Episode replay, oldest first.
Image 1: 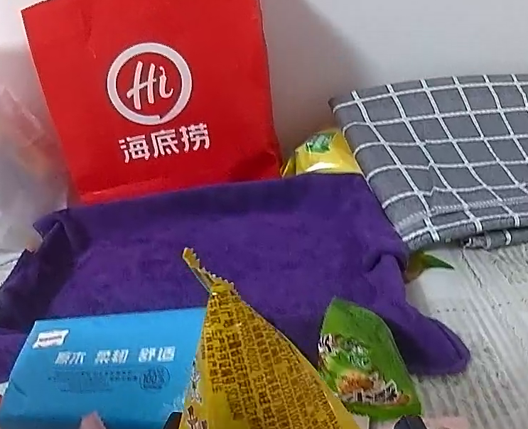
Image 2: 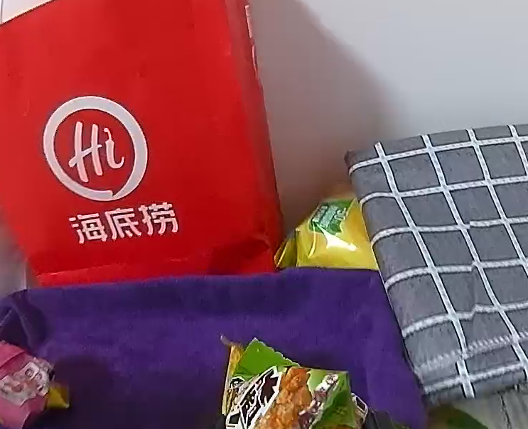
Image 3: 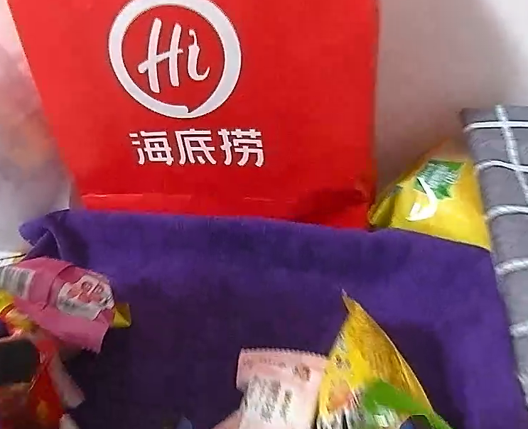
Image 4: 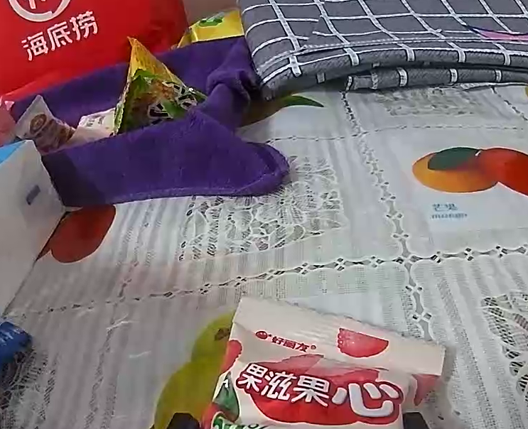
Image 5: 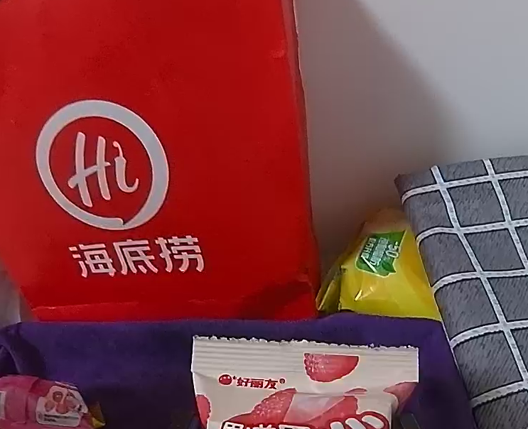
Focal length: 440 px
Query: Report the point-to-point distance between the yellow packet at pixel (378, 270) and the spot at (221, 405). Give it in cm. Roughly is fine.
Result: Straight-line distance, the yellow packet at pixel (378, 270) to the spot at (221, 405): 20 cm.
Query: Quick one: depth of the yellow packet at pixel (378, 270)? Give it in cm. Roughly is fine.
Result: In this image, the depth of the yellow packet at pixel (378, 270) is roughly 29 cm.
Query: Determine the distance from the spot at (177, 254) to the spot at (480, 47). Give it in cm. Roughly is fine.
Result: The spot at (480, 47) lies at a distance from the spot at (177, 254) of about 27 cm.
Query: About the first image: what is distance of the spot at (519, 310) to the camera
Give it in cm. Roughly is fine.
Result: Measured from the camera, the spot at (519, 310) is 29 cm away.
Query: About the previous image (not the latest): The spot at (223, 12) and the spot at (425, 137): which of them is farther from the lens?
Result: Of the spot at (223, 12) and the spot at (425, 137), the one with the larger depth is the spot at (223, 12).
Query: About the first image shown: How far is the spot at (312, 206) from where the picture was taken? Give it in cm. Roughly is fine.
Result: The range from the camera to the spot at (312, 206) is 44 cm.
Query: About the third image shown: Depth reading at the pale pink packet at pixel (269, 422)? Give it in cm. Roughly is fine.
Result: The pale pink packet at pixel (269, 422) is at a depth of 20 cm.
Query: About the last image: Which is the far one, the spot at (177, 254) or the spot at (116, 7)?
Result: Of the spot at (177, 254) and the spot at (116, 7), the camera is farther from the spot at (177, 254).
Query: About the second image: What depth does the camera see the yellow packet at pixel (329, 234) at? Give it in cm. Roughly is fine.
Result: The estimated depth of the yellow packet at pixel (329, 234) from the camera is 35 cm.
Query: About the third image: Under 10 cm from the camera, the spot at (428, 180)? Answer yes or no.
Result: No.
